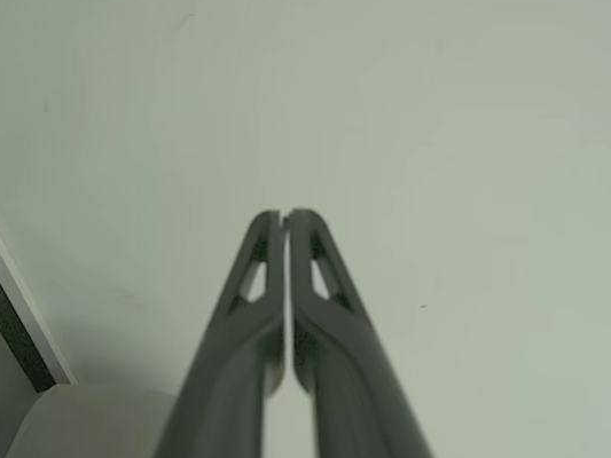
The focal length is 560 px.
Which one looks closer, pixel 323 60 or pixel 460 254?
pixel 323 60

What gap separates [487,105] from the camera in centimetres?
57.7

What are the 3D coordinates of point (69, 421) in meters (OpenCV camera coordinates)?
(-0.284, 0.232, 0.673)

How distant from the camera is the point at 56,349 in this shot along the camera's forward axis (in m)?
0.83

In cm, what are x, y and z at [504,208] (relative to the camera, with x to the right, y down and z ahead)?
(22.9, -2.4, 65.6)

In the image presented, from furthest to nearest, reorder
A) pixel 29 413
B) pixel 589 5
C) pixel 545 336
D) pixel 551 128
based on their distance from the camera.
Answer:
pixel 545 336
pixel 29 413
pixel 551 128
pixel 589 5

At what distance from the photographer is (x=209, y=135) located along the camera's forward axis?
1.971 ft

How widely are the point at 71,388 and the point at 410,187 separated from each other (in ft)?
1.64

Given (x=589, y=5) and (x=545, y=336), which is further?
(x=545, y=336)

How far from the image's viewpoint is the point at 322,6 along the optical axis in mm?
514

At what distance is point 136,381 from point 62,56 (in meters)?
0.52

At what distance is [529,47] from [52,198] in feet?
1.81

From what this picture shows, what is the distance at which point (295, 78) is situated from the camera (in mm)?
559

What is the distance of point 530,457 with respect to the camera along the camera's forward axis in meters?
0.96

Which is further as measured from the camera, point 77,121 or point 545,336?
point 545,336

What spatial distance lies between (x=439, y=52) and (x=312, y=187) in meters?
0.20

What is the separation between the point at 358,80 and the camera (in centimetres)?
56.0

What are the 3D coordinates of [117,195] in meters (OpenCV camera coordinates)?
(-0.224, -0.040, 0.654)

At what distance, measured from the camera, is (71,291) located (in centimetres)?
75.3

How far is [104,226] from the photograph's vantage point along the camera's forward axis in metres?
0.68

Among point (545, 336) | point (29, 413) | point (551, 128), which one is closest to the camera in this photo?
point (551, 128)

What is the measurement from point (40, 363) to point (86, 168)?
37.5cm

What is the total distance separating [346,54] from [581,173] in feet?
0.97
